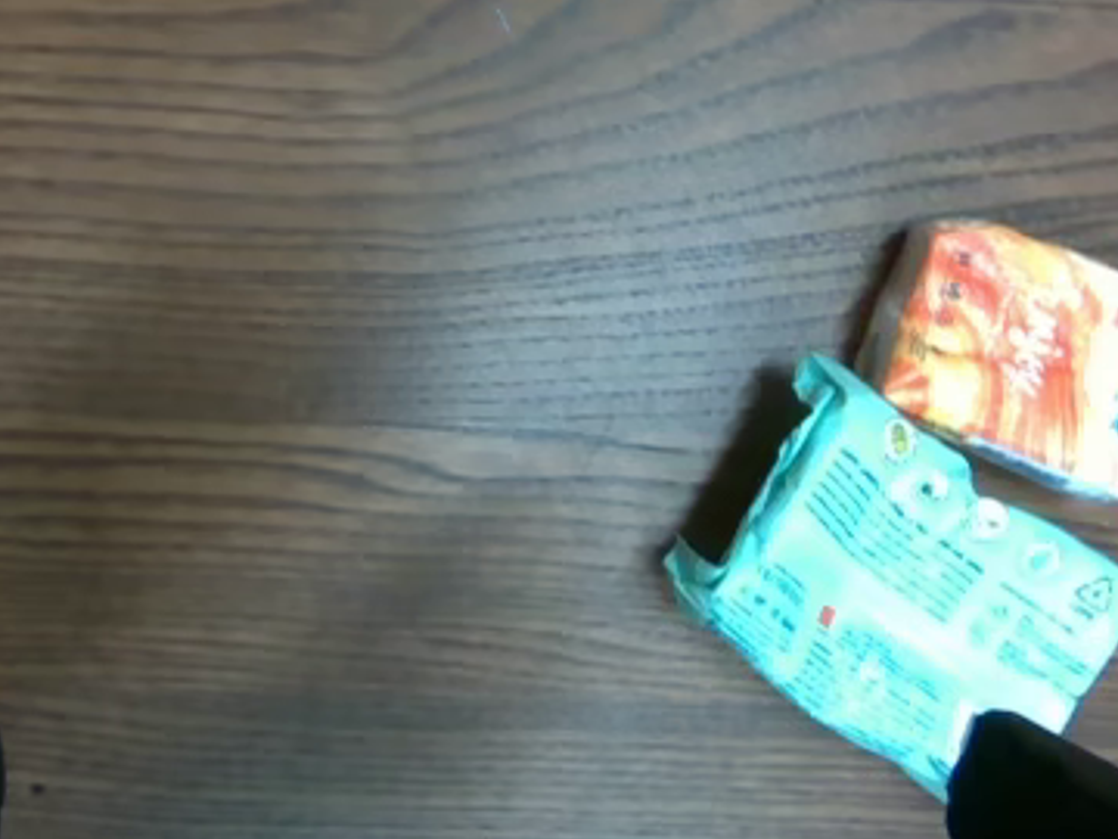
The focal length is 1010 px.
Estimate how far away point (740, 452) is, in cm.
27.2
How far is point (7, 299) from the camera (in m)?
0.263
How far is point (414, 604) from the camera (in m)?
0.268
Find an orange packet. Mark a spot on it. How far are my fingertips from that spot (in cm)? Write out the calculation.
Where the fingertips would meet: at (457, 754), depth ~ 9.5 cm
Orange packet: at (1038, 352), depth ~ 25.0 cm
Ahead = object depth - fingertip depth = 25.0 - 9.5 = 15.5 cm
Right of the fingertips ~ 14.3 cm
Down from the fingertips ~ -4.5 cm
Distance = sqrt(ahead**2 + right**2 + down**2) = sqrt(15.5**2 + 14.3**2 + (-4.5)**2) = 21.6 cm
